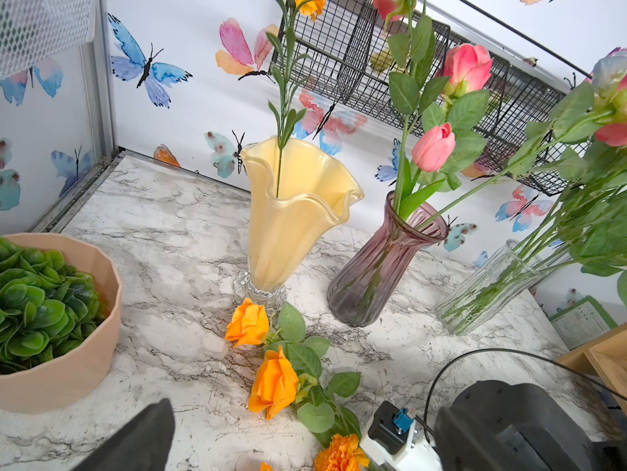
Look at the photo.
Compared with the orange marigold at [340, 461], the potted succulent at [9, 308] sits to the left in the photo.
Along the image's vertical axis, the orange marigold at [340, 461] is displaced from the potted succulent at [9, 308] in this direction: down.
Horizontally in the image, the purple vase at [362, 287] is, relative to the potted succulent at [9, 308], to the right.
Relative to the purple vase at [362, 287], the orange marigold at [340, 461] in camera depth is closer.
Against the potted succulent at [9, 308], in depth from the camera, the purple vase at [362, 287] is farther.
